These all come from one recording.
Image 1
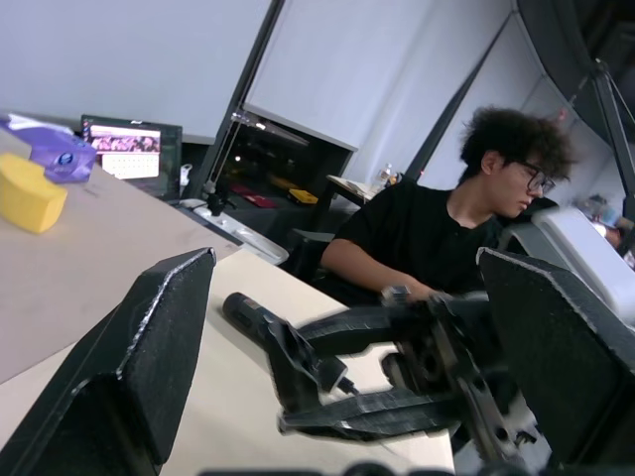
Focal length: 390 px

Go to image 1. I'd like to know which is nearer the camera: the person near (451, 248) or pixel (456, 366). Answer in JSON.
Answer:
{"result": "pixel (456, 366)"}
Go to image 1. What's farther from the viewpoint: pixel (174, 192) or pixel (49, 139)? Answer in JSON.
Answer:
{"result": "pixel (174, 192)"}
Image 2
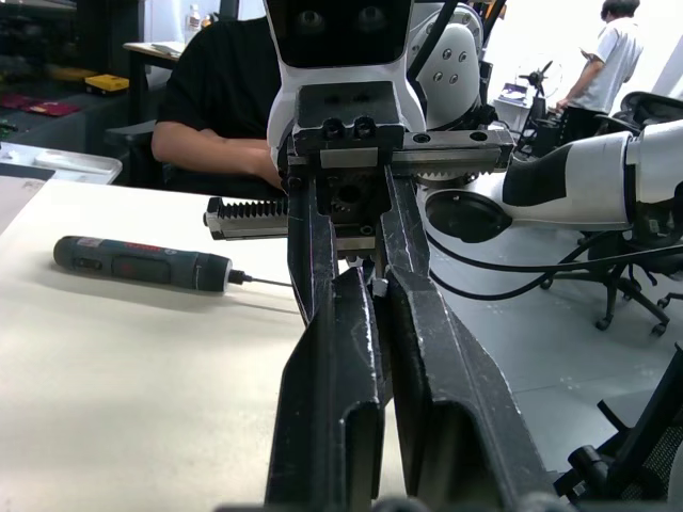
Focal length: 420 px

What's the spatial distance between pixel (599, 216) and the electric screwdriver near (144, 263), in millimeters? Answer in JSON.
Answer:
{"result_mm": 402}
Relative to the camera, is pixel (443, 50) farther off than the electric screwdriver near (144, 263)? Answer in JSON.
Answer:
{"result": false}
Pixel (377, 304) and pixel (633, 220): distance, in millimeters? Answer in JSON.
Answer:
{"result_mm": 278}
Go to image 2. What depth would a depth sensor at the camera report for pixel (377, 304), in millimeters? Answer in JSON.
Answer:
{"result_mm": 84}
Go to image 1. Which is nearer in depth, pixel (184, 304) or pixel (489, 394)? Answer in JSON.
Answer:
{"result": "pixel (184, 304)"}
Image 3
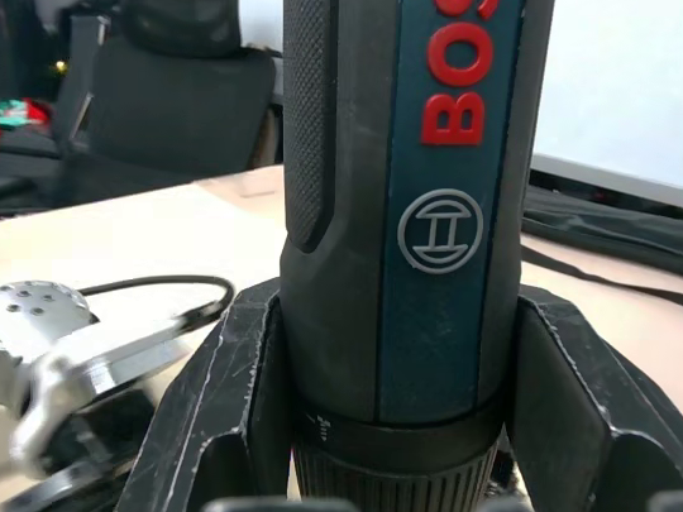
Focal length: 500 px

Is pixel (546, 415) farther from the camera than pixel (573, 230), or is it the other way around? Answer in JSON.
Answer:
{"result": "pixel (573, 230)"}
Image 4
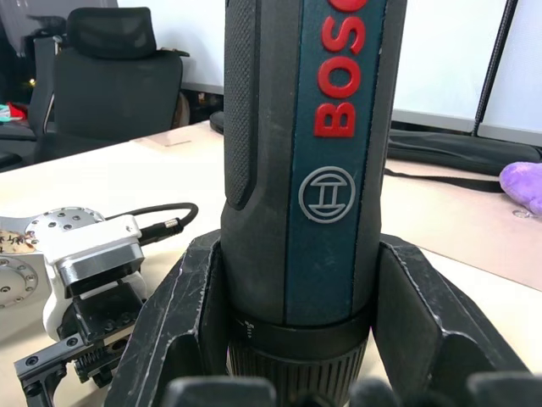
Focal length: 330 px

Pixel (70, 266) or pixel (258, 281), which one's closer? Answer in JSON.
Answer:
{"result": "pixel (258, 281)"}
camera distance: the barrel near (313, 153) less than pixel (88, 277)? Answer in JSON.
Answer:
{"result": true}
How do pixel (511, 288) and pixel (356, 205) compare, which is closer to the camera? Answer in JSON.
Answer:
{"result": "pixel (356, 205)"}
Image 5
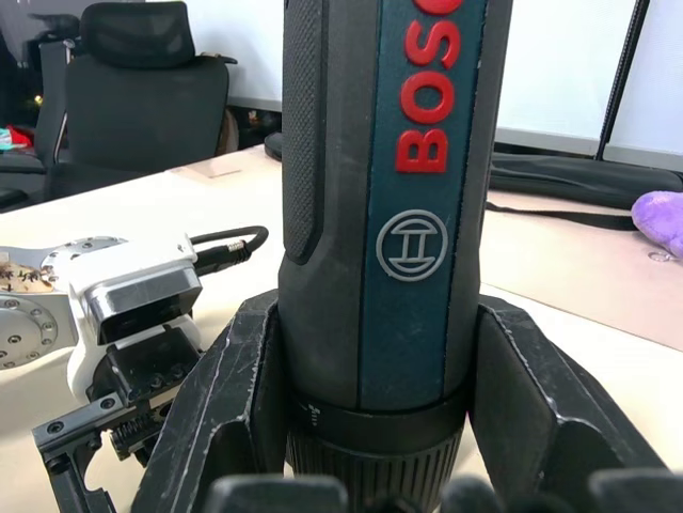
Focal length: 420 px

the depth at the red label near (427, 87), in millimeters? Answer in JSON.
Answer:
{"result_mm": 61}
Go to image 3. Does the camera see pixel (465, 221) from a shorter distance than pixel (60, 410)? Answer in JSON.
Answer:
{"result": true}
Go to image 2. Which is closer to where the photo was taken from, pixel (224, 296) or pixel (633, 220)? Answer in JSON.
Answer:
{"result": "pixel (633, 220)"}
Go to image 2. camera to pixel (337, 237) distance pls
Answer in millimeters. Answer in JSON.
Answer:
{"result_mm": 152}
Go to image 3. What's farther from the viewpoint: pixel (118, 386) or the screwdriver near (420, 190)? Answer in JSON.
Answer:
{"result": "pixel (118, 386)"}
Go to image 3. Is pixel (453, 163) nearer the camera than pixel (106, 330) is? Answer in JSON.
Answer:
{"result": true}
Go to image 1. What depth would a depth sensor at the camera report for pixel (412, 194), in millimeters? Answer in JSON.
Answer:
{"result_mm": 1047}
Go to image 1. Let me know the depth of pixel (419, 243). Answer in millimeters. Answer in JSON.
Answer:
{"result_mm": 1004}
